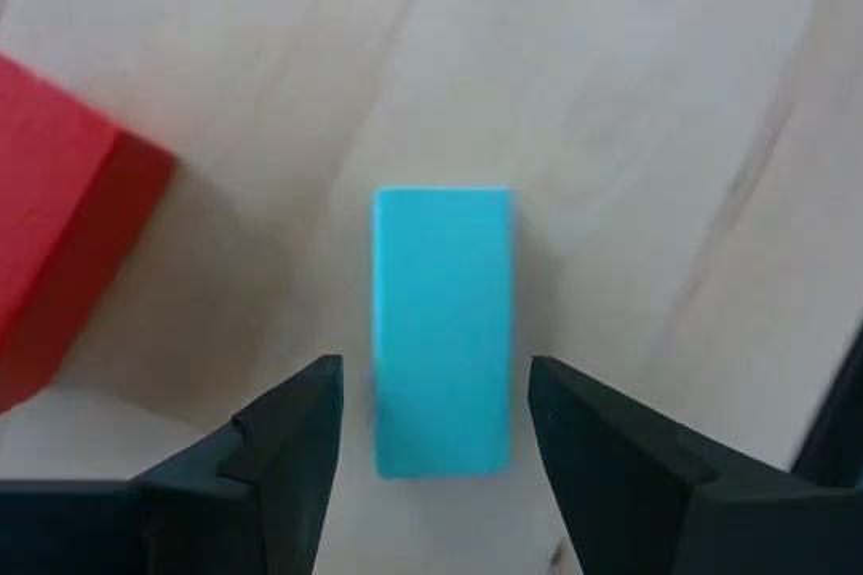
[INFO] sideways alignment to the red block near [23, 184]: 2.8 inches to the left.
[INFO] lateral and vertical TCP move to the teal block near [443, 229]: 0.0 inches to the left, 1.3 inches up.
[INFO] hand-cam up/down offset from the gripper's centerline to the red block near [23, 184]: 1.7 inches up.
